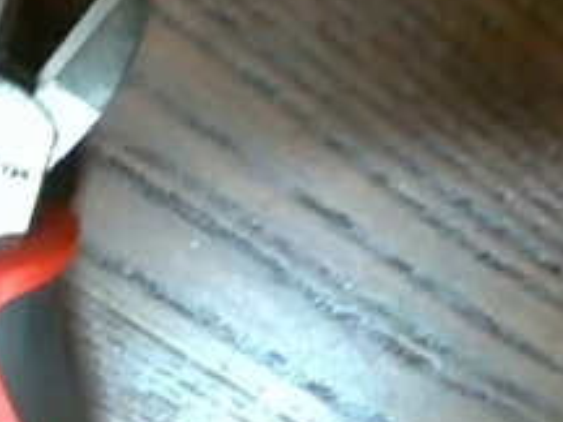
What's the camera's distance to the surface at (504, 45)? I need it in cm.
about 8 cm
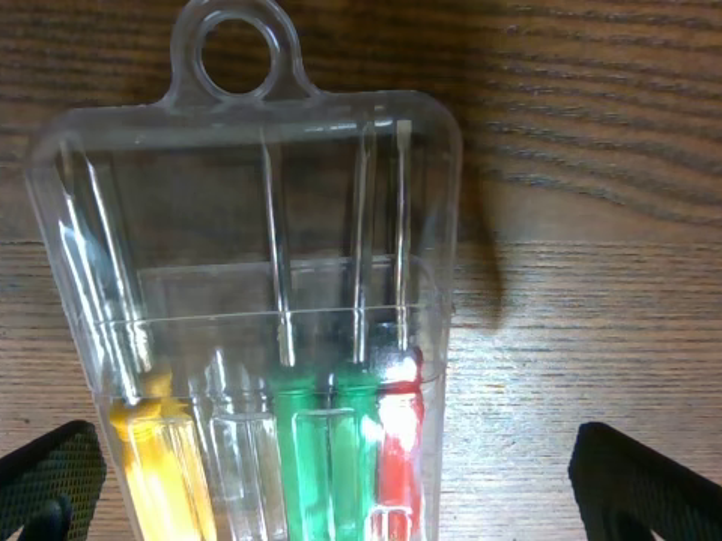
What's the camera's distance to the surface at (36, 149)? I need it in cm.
about 9 cm
